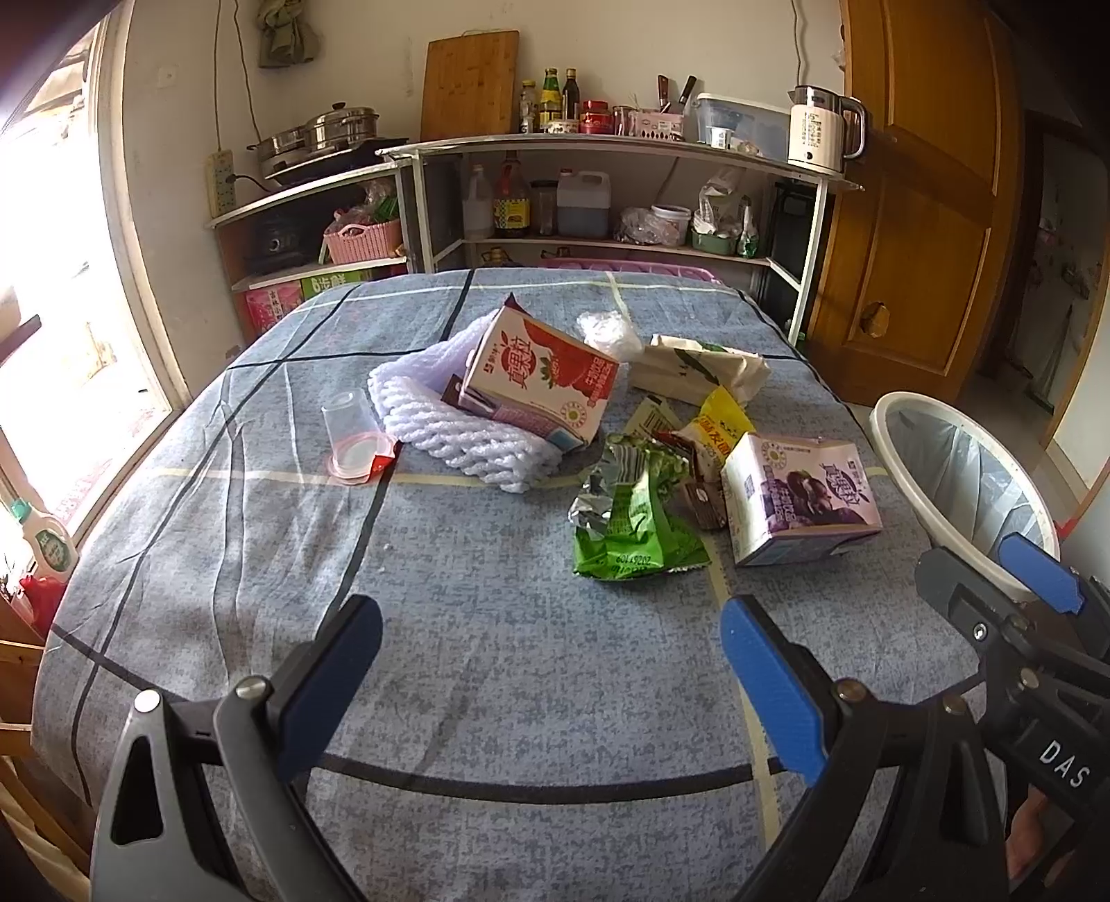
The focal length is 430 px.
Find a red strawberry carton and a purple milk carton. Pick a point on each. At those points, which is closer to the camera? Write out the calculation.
Red strawberry carton: at (542, 382), depth ≈ 21.3 cm
Purple milk carton: at (798, 497), depth ≈ 15.9 cm
Depths: 15.9 < 21.3
Answer: purple milk carton
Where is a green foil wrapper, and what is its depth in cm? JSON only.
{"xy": [632, 521], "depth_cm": 17.1}
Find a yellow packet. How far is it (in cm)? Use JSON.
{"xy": [719, 427], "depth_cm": 21.4}
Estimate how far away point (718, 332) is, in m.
0.36
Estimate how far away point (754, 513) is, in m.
0.16
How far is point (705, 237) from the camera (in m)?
1.07
